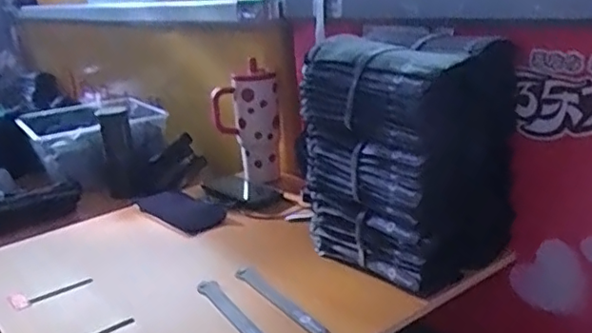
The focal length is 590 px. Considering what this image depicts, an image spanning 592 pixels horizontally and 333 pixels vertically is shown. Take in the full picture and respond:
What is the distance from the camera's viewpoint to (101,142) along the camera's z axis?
163.2 centimetres

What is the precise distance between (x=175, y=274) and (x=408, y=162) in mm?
466

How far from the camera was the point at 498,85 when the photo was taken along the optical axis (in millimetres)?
784

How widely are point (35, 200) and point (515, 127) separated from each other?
110.7 centimetres

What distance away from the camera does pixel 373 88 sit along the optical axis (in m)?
0.777

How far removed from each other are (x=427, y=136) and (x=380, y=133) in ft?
0.274

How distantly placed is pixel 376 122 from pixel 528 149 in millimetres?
223

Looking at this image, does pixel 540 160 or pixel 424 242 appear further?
pixel 540 160

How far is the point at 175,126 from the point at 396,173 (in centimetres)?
116.7

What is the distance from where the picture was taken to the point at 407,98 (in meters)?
0.737

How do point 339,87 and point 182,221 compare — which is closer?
point 339,87

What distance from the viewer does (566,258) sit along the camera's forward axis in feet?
2.707

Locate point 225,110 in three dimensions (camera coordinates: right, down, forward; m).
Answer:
(-0.155, -0.122, 1.295)

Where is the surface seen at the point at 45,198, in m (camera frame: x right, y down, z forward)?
(-0.590, 0.075, 1.392)

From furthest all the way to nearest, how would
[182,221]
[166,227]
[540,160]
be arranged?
1. [182,221]
2. [166,227]
3. [540,160]

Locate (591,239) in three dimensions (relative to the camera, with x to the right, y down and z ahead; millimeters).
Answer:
(387, 95, 776)

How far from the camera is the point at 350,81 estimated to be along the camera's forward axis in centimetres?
80.8

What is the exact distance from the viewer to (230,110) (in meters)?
1.300

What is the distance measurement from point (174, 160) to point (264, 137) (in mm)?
368

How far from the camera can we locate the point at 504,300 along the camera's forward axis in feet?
3.585

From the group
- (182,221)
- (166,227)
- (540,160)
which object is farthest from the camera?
(182,221)

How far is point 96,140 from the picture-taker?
5.320 feet

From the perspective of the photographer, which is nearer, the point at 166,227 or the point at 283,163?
the point at 166,227
